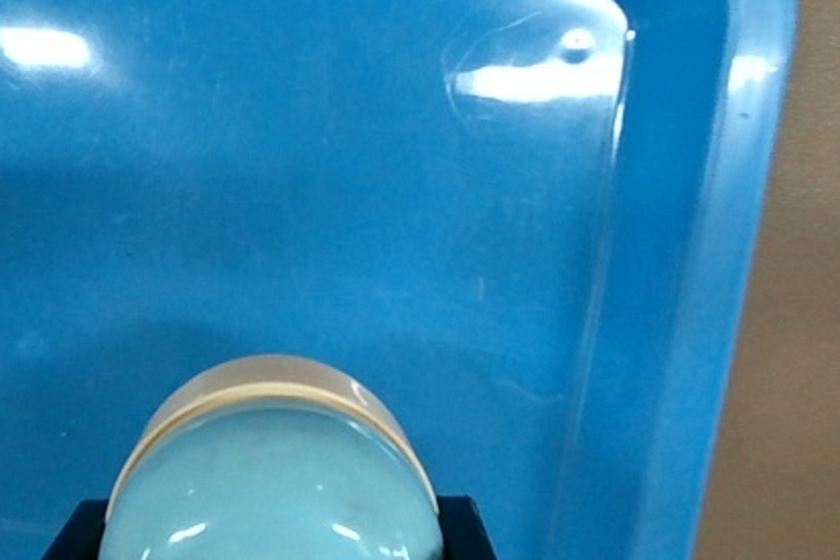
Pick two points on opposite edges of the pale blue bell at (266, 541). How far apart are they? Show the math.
Actual size ≈ 5.5 cm
Opposite edges: (102, 541), (443, 541)
Apparent size = 443 − 102 = 341 px
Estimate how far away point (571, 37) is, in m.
0.190
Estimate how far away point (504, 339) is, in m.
0.200
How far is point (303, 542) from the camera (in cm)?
11.5
